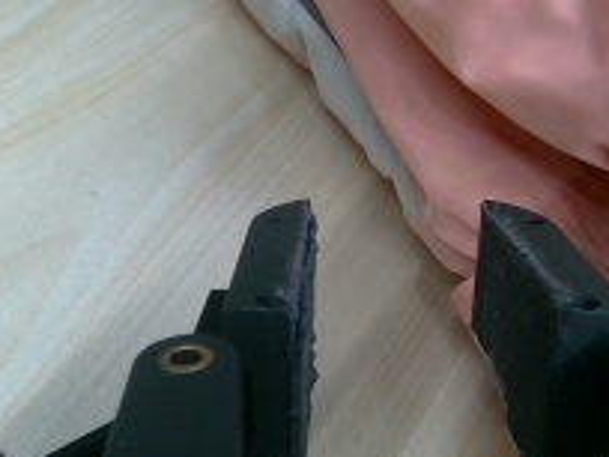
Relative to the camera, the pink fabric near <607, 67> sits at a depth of 4 in.
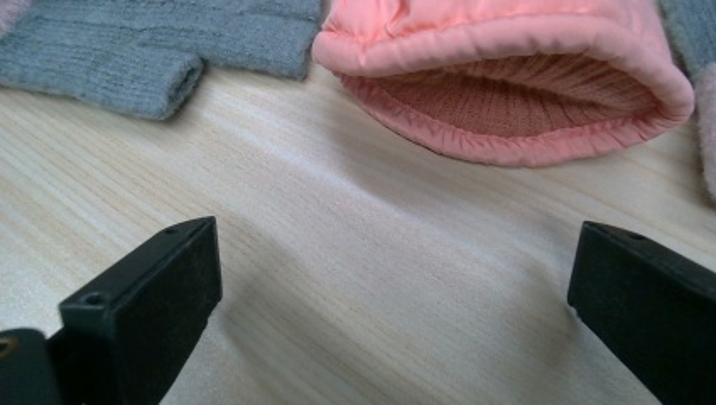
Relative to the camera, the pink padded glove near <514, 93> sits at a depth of 4 in.
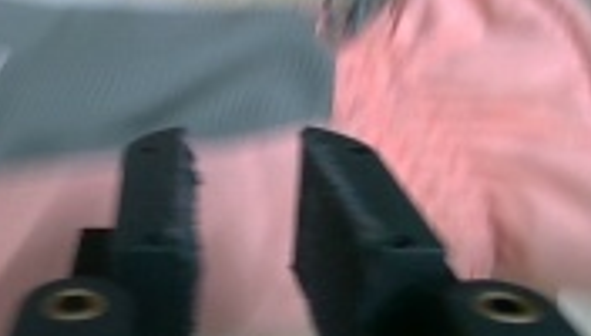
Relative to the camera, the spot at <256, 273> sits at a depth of 6 in.
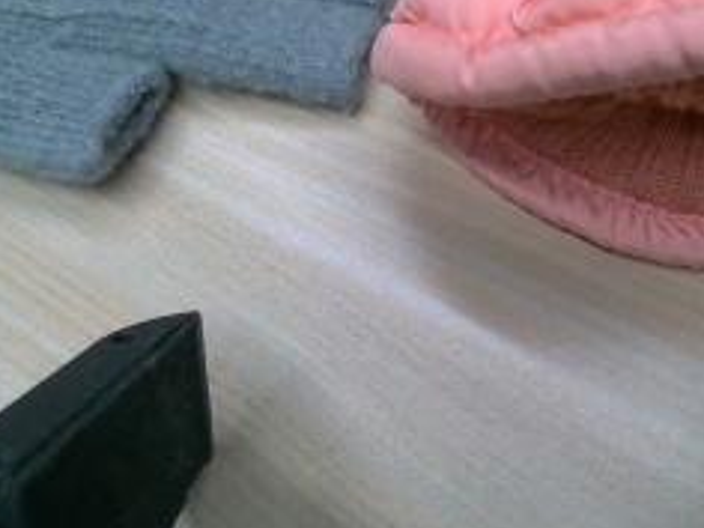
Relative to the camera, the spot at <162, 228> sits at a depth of 5 in.
